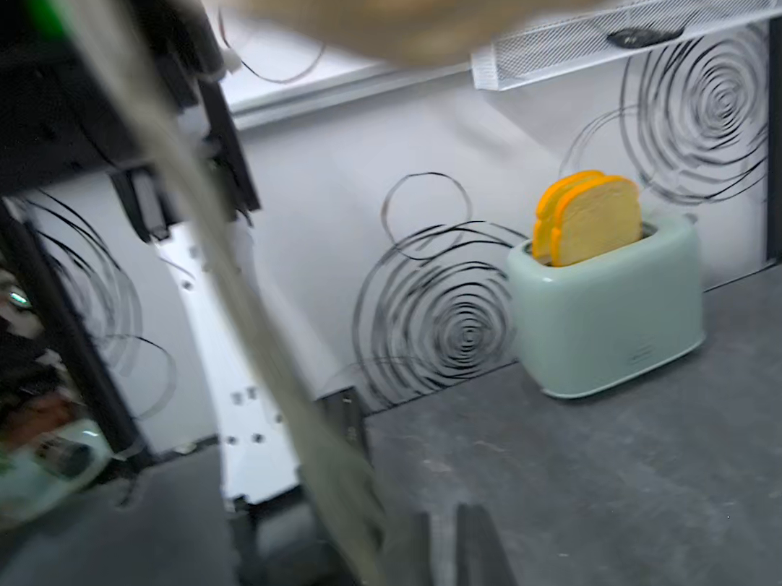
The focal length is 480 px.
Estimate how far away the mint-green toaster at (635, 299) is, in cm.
56.3
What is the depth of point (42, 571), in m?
0.532
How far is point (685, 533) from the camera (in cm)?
41.5
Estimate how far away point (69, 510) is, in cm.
61.0
